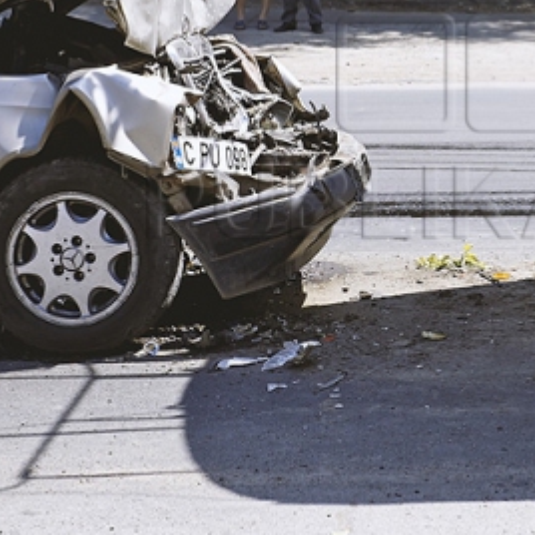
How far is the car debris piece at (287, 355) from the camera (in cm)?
566.8
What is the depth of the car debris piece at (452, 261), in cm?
714.1
